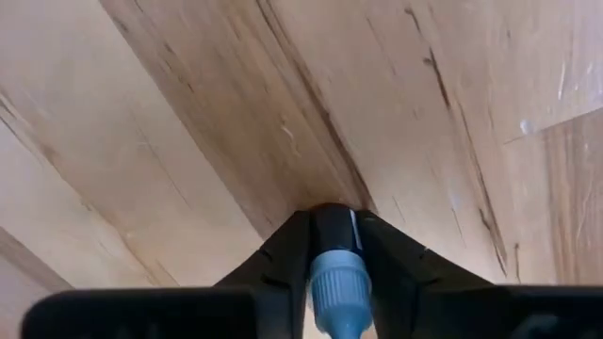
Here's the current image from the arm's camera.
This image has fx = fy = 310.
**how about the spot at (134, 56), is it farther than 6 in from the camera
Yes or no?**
No.

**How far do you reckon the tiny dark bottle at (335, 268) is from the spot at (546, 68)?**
Best guess: 82 mm.

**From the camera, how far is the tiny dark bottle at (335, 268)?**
Around 80 mm.

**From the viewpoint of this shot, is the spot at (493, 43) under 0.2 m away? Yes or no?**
Yes.

